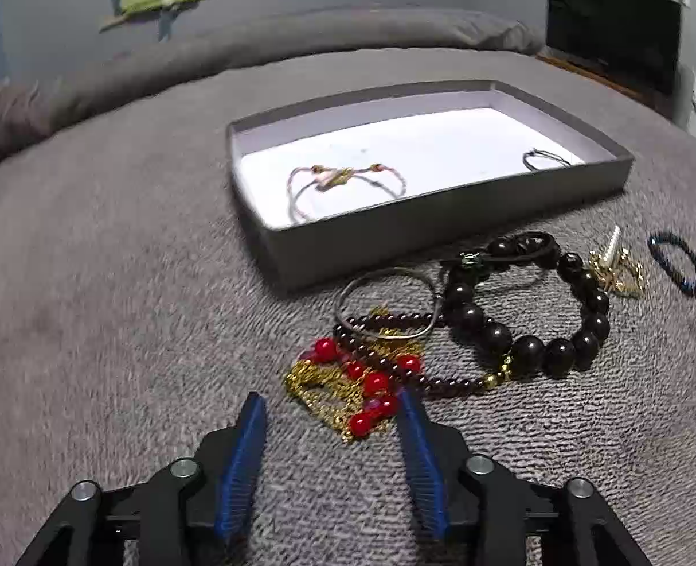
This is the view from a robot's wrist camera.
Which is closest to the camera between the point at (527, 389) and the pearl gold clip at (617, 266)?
point at (527, 389)
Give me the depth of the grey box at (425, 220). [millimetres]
164
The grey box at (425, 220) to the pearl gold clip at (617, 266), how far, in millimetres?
120
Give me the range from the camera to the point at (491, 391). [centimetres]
12.0
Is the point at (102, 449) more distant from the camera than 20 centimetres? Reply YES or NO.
NO
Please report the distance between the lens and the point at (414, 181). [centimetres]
23.2
